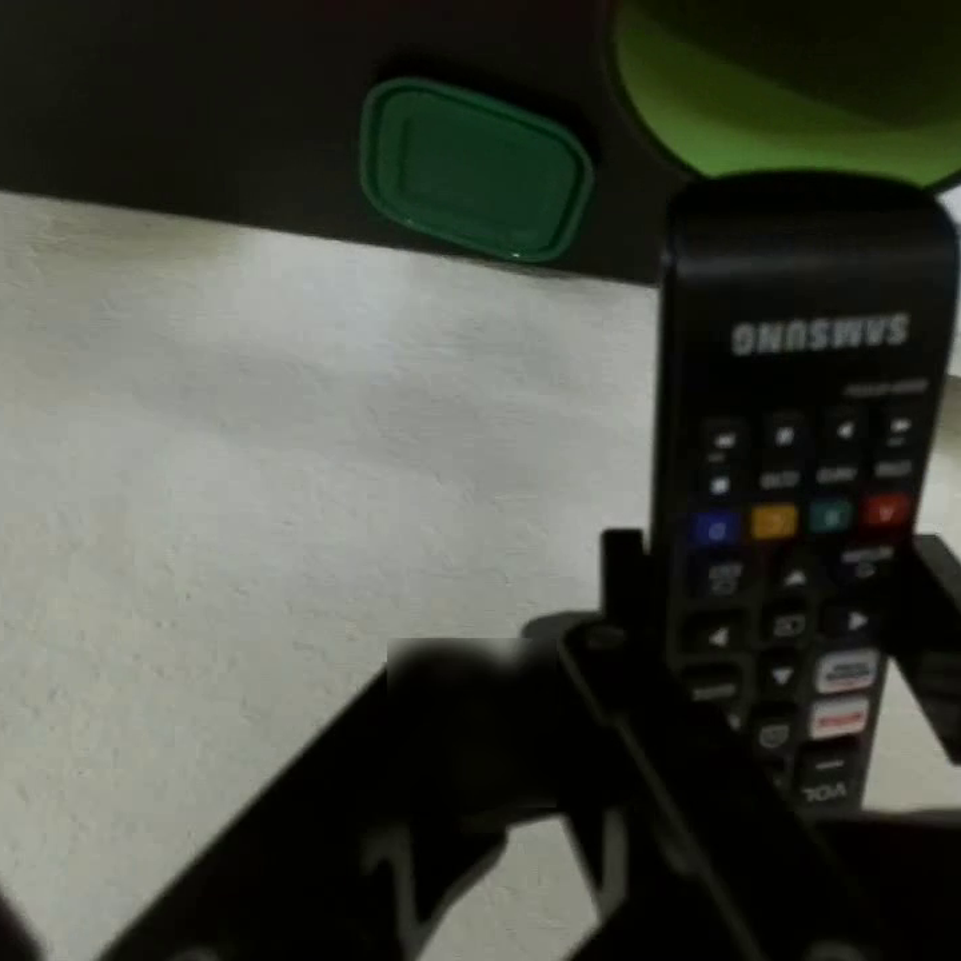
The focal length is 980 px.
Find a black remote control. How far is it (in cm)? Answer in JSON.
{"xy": [809, 255], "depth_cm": 13.4}
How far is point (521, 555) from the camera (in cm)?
40.9
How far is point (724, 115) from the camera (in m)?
0.201
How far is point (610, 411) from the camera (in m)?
0.432
